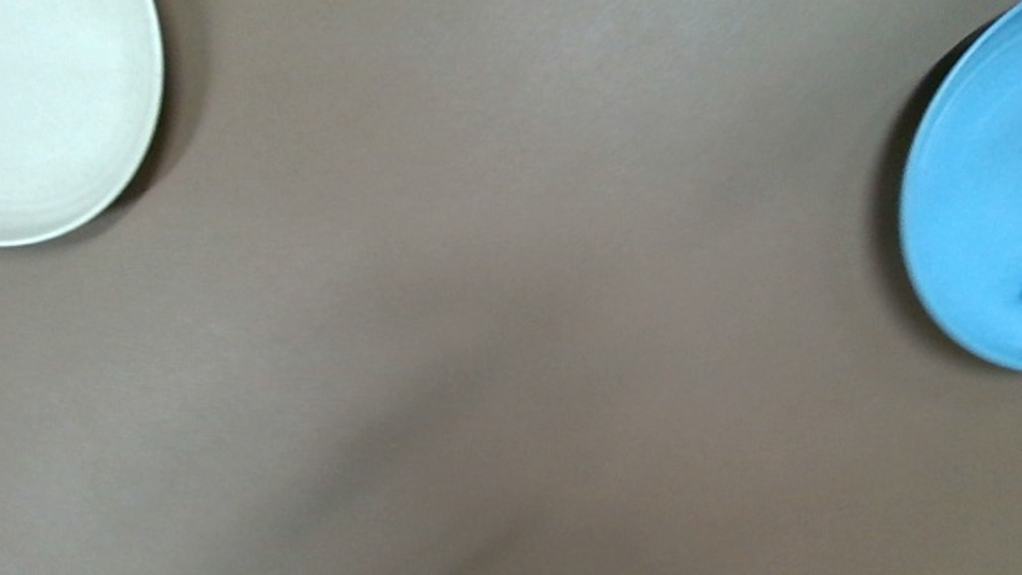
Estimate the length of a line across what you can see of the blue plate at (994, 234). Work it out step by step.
Physical span ~ 16.8 cm
Edges: (995, 22), (995, 363)
Apparent span = 363 - 22 = 341 px
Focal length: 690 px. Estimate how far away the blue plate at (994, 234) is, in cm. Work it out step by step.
Depth = focal length * physical span / apparent span = 690 * 16.8 / 341 = 34.0 cm
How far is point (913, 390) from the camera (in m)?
0.396
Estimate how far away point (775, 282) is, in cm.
37.8
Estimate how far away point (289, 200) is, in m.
0.364
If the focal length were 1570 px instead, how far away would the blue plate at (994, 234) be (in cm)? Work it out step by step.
Depth = focal length * physical span / apparent span = 1570 * 16.8 / 341 = 77.3 cm
